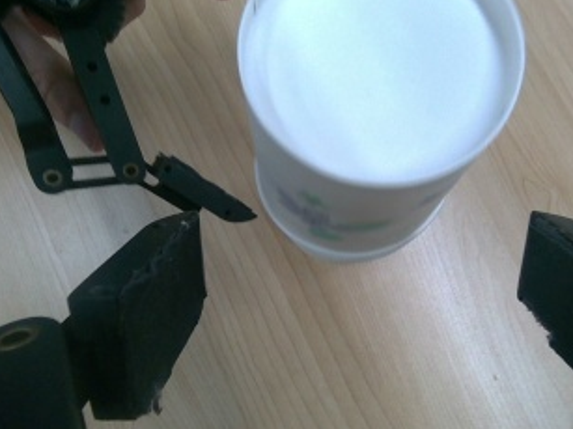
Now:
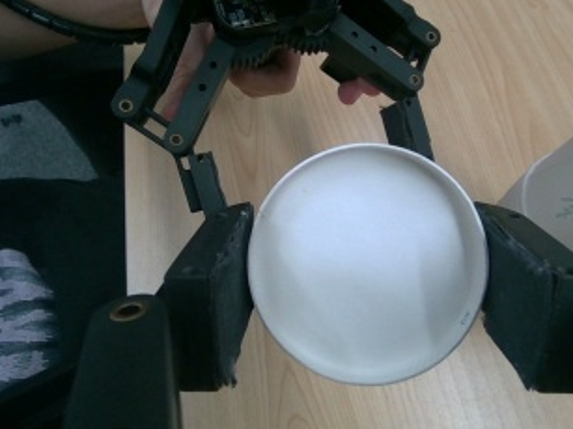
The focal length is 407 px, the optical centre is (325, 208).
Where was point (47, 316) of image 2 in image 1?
out of view
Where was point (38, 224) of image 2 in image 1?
out of view
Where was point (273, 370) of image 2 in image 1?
hidden
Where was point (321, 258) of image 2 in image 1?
out of view
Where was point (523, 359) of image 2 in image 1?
on the gripper
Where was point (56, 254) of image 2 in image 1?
out of view
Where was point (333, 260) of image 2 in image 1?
out of view
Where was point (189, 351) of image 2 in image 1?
on the gripper
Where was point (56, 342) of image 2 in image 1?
out of view
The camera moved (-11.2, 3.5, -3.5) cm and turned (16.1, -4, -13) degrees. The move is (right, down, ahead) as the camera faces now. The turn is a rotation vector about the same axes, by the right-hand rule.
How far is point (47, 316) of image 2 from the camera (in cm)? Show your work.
In image 1: out of view, so can't triangulate
Estimated depth: about 30.1 cm
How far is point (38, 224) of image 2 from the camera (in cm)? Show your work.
In image 1: out of view, so can't triangulate
Estimated depth: about 35.0 cm
